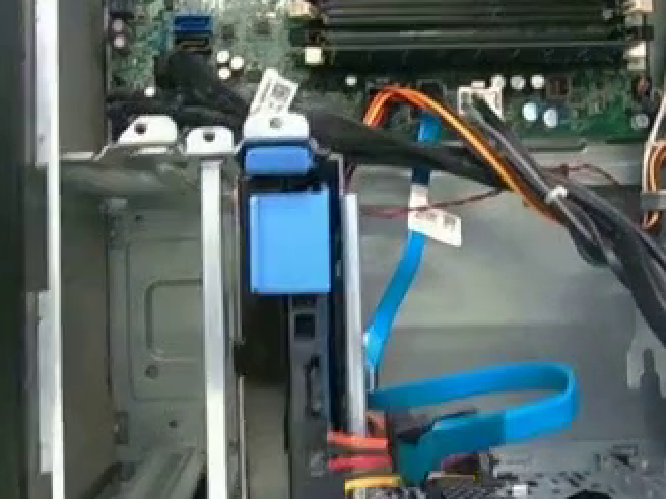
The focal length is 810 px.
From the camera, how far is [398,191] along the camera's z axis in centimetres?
34.3

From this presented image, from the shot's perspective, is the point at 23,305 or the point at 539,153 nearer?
the point at 23,305

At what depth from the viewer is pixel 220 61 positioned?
1.144ft

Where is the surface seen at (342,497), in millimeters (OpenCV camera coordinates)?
(3, 67, 220)

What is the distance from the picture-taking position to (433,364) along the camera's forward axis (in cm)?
37.7

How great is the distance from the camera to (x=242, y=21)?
0.355 m

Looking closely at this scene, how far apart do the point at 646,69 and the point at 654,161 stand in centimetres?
5.0

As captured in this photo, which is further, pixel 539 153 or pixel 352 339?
pixel 539 153

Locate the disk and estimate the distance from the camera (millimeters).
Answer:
(305, 368), 222 millimeters

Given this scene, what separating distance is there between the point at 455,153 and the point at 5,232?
0.576 ft

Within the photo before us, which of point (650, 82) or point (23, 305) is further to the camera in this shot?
point (650, 82)

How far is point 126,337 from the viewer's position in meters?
0.367

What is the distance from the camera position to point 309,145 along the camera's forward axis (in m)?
0.217

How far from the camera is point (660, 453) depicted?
0.377 m

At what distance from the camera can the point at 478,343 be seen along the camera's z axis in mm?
378

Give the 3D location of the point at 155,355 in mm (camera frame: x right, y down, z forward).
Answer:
(-80, 48, 368)

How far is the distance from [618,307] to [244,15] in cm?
22.0

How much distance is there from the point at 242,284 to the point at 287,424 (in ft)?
0.132
